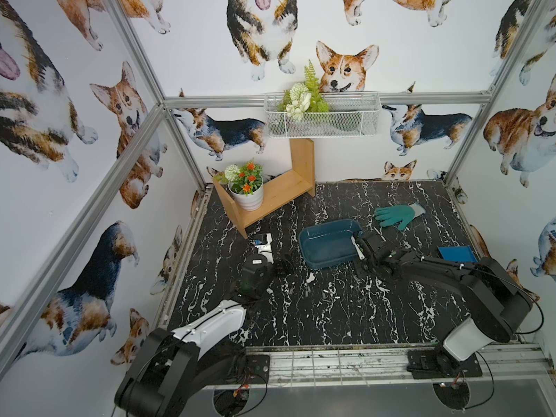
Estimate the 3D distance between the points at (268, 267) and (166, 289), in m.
0.481
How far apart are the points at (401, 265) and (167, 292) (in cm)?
83.9
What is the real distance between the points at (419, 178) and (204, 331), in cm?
114.5
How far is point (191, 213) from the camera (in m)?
1.184
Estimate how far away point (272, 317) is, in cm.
85.1
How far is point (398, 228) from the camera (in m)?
1.069
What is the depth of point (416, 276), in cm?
61.2
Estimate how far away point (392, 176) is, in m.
1.268
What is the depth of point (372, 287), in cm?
91.2
